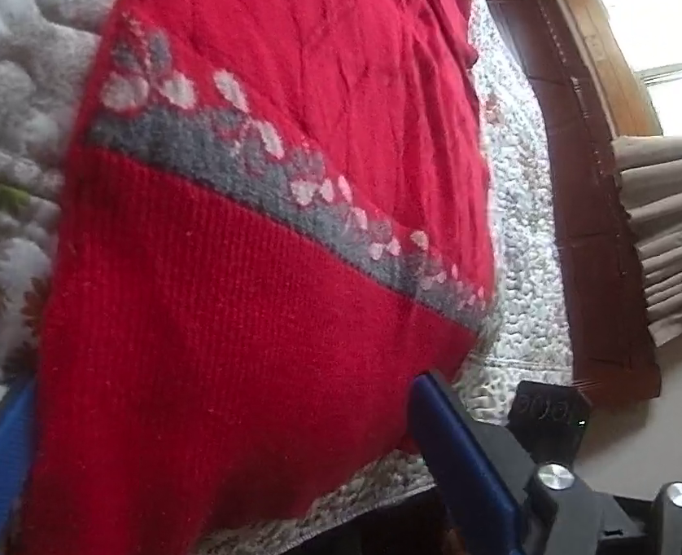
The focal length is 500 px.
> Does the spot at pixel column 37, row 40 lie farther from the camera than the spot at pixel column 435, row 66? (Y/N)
N.
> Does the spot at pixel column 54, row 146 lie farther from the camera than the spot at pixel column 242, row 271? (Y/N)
N.
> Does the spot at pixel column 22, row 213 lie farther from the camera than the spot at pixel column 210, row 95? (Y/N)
N.
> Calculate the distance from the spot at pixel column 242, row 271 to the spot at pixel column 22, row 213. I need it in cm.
6.3 cm.
